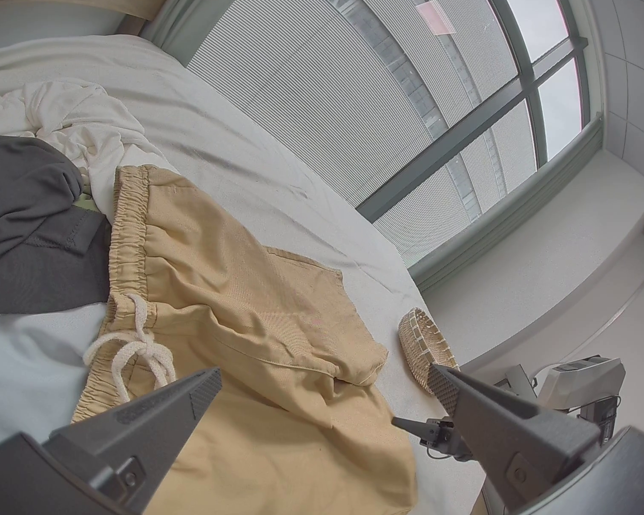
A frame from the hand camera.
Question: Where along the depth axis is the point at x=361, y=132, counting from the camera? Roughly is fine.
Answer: 1158 mm, roughly.

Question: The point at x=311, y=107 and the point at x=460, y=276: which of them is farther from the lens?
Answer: The point at x=460, y=276 is the farther one.

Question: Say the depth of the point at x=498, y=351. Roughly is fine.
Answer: Its depth is about 1562 mm.

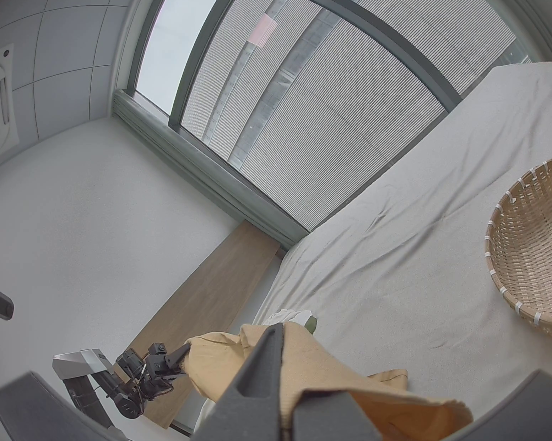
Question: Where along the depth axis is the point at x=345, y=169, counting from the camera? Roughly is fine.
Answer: 1188 mm, roughly.

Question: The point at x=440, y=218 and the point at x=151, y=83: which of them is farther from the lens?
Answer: The point at x=151, y=83 is the farther one.

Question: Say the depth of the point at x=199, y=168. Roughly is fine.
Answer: Its depth is about 1457 mm.

